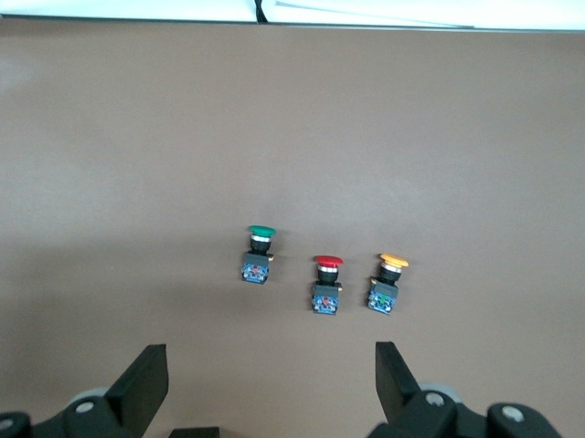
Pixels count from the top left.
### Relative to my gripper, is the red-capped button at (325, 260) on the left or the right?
Right, I think.

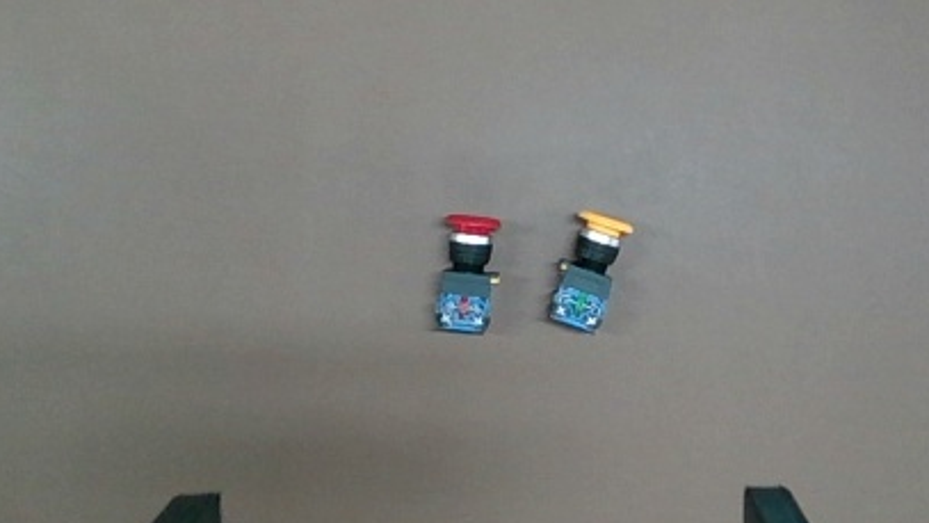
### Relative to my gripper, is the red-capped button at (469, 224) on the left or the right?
Left, I think.

